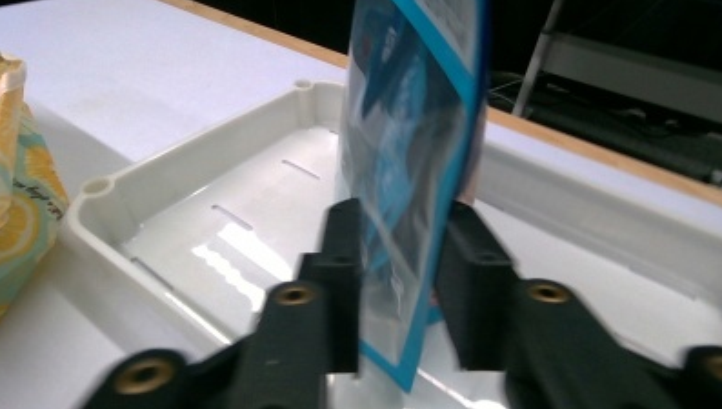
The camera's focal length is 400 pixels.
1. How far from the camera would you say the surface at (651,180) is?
About 13.0 in.
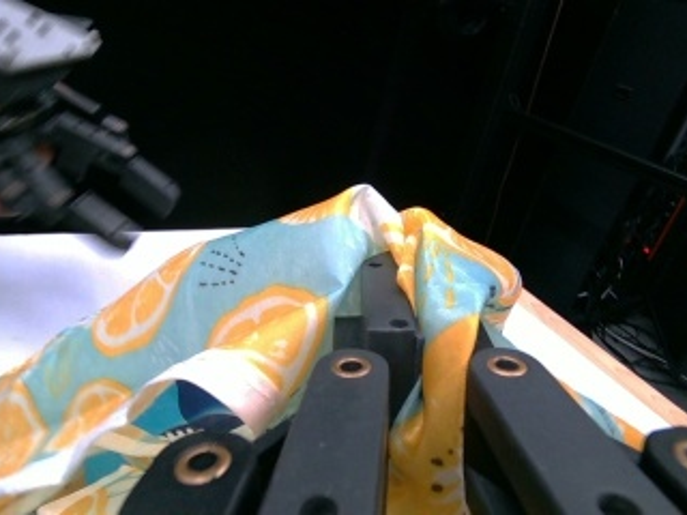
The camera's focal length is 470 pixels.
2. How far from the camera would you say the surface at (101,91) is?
About 39.2 in.
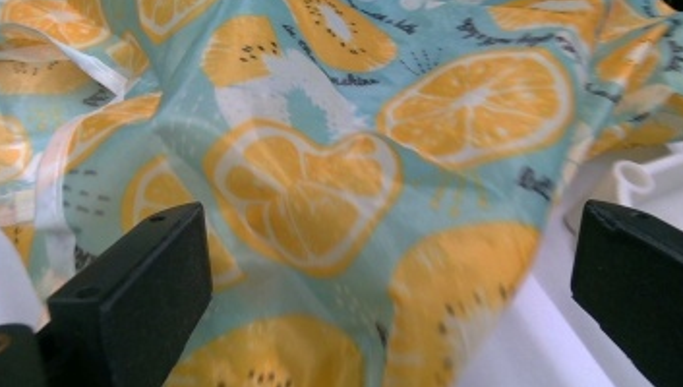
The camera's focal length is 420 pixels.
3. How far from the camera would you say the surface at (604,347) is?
About 6.4 in.
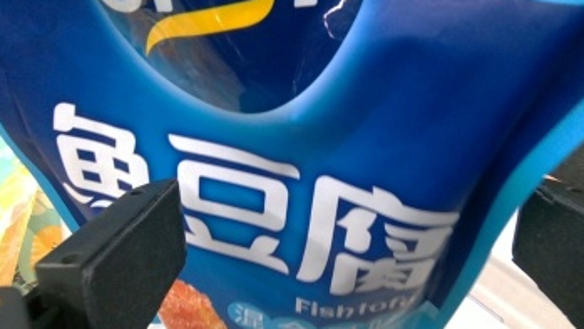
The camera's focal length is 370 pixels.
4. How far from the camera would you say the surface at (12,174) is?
About 9.1 in.
